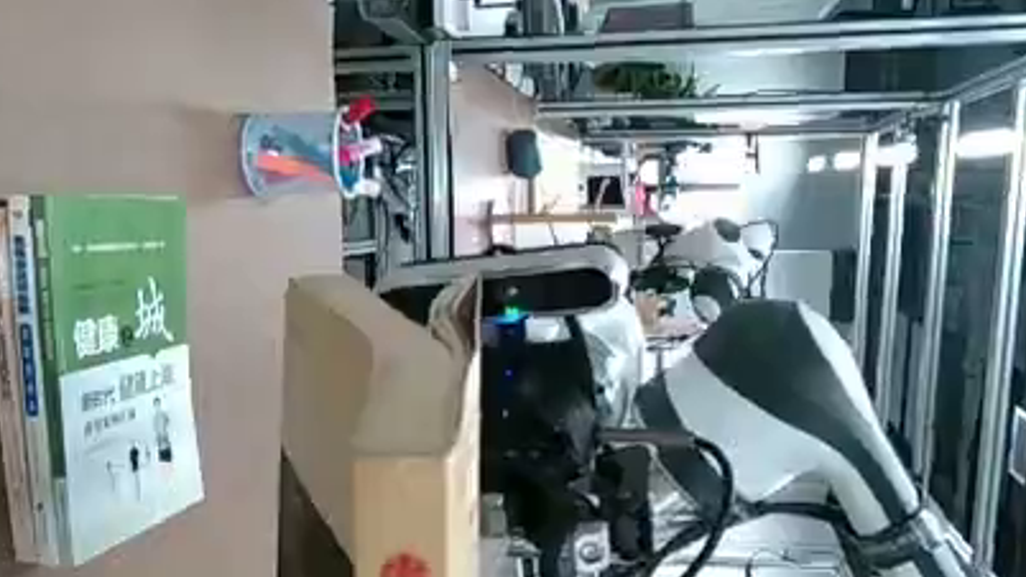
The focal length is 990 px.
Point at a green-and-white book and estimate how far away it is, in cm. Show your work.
Pixel: (111, 254)
Edge pixels: (106, 197), (128, 536)
Size in pixels = √((128 - 106)² + (536 - 197)²) = 340 px
True size ≈ 23.5 cm
Depth = focal length · true size / size in pixels = 990 · 23.5 / 340 = 68.4 cm
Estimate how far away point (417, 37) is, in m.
1.821
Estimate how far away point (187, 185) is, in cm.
85.5
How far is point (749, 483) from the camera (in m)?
0.534
